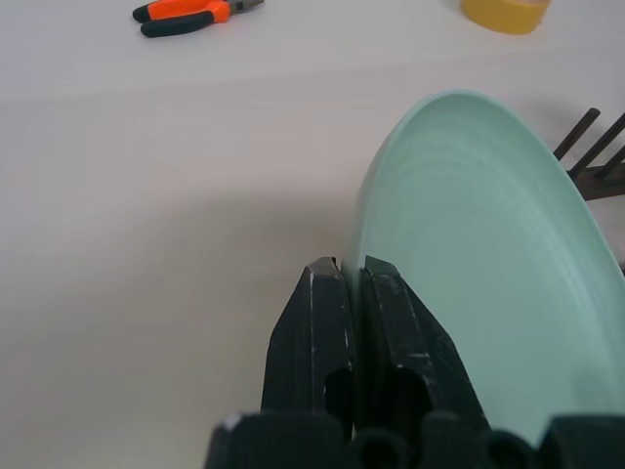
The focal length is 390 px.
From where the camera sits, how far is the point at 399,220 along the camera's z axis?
0.453 feet

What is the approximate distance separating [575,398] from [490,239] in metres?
0.088

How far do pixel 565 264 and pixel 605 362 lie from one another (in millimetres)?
52

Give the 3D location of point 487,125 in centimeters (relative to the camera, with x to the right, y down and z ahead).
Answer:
(8.4, -5.3, 18.2)

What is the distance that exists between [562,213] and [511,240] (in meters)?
0.045

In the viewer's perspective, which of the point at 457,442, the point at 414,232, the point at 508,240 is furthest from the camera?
the point at 508,240

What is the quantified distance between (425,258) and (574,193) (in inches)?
4.93

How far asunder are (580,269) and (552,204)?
0.125 ft

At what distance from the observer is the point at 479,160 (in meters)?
0.181

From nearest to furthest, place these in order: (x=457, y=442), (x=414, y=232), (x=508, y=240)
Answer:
(x=457, y=442) < (x=414, y=232) < (x=508, y=240)

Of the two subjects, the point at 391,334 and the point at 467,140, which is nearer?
the point at 391,334

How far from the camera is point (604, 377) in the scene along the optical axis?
191mm

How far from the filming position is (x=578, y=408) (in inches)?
7.09

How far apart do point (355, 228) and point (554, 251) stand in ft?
0.527

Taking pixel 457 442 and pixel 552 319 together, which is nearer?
pixel 457 442

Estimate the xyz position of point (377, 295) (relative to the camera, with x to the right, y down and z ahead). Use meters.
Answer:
(0.013, 0.012, 0.075)

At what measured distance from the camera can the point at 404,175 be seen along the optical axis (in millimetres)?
144

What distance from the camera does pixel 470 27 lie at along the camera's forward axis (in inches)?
19.49

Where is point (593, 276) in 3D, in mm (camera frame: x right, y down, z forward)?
(152, 22, 206)

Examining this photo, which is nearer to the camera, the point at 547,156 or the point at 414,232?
the point at 414,232

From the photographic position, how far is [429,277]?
14.1 cm

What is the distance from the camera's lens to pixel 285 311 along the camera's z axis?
0.075 meters

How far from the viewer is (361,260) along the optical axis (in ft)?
0.288
